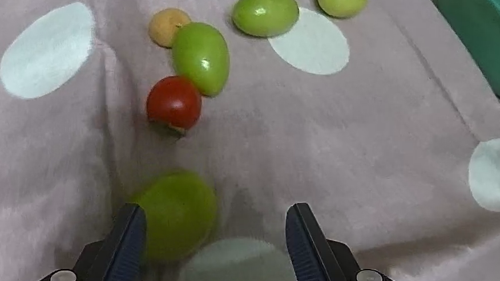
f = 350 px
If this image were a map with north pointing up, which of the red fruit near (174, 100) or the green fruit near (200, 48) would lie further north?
the green fruit
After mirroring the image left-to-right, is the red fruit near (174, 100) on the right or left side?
right
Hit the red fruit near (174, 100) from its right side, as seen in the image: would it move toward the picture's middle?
no
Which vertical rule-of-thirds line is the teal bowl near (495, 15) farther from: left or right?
left
